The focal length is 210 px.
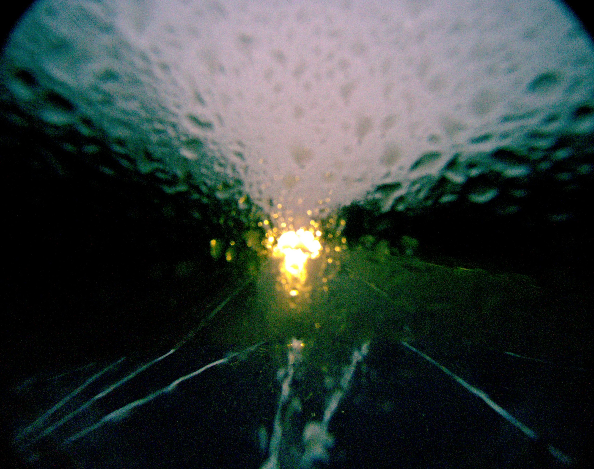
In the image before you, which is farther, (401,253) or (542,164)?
(401,253)

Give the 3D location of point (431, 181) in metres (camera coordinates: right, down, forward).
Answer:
(12.09, -4.96, 18.84)

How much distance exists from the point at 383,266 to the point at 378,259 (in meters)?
2.98

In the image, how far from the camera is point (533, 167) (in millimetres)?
10622

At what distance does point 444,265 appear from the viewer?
9916 mm

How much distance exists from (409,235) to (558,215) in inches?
401

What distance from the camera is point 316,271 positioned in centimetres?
939

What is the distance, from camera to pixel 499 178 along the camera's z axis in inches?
462

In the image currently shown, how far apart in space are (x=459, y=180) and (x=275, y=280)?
15286 millimetres

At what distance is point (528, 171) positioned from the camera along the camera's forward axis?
11021 millimetres

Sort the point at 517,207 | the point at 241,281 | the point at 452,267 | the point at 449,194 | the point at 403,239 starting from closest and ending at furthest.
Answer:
the point at 241,281 → the point at 452,267 → the point at 517,207 → the point at 449,194 → the point at 403,239

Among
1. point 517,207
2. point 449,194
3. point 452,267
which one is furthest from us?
point 449,194

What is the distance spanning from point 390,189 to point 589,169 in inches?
847

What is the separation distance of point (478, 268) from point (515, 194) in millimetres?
5460

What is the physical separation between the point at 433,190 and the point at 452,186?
1.21 metres

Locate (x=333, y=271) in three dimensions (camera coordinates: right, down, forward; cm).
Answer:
(160, 158, 952)

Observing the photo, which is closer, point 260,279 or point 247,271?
point 260,279

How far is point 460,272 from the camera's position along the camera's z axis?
8385 mm

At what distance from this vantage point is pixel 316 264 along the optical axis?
11.6 meters

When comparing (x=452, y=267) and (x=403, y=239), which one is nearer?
(x=452, y=267)

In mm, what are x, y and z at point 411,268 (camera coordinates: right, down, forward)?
(5225, 1440, 9627)

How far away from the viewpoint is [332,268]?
10.2 metres

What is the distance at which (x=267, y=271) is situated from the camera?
9.73 meters
